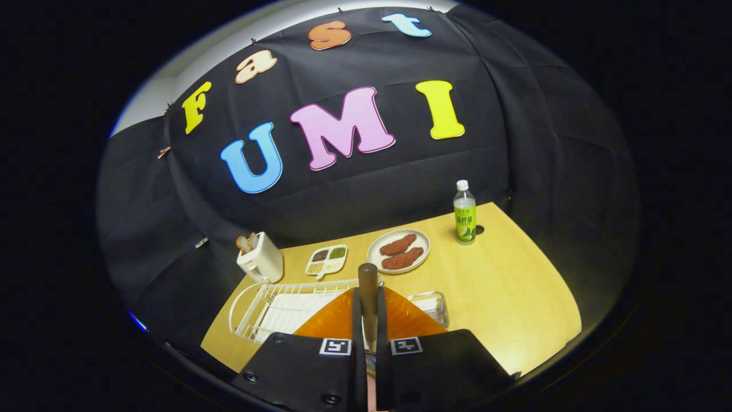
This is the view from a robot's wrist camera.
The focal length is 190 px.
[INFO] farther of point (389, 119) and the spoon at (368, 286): point (389, 119)
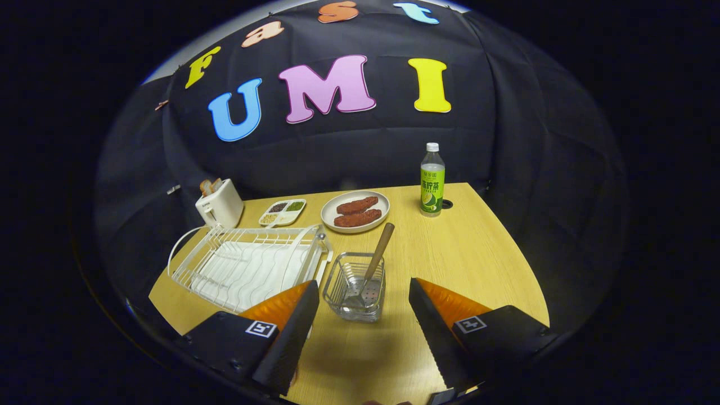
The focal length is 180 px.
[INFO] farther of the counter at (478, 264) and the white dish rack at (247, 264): white dish rack
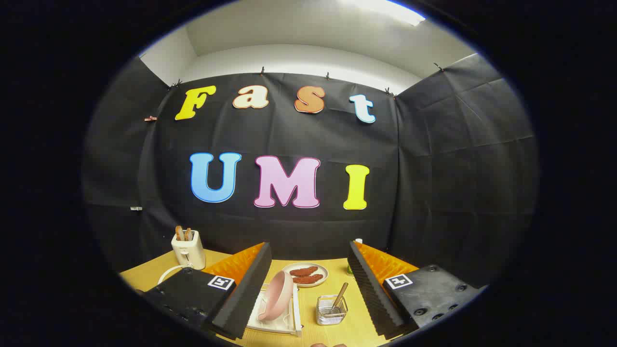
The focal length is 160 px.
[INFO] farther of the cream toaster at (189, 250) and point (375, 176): point (375, 176)
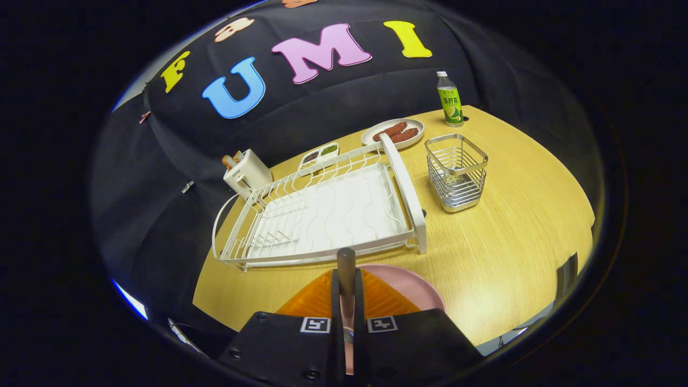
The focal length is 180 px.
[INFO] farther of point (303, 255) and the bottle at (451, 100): bottle at (451, 100)
